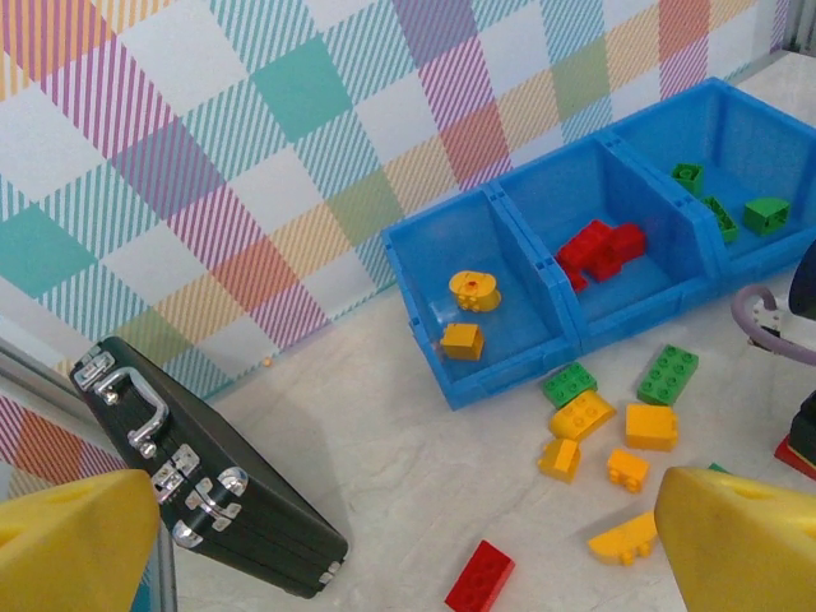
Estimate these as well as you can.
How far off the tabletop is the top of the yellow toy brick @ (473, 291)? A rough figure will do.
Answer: Approximately 4 centimetres
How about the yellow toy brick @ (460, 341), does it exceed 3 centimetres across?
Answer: Yes
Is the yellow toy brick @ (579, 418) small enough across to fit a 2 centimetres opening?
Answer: No
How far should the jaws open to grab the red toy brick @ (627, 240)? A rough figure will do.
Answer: Approximately 4 centimetres
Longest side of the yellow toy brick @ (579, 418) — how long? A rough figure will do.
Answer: Approximately 6 centimetres
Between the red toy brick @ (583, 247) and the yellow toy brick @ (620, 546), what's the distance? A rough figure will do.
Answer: Approximately 33 centimetres
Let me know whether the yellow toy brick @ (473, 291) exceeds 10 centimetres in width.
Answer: No
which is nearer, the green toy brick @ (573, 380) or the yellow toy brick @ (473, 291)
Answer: The green toy brick
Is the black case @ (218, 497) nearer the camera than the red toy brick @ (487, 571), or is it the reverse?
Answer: The black case
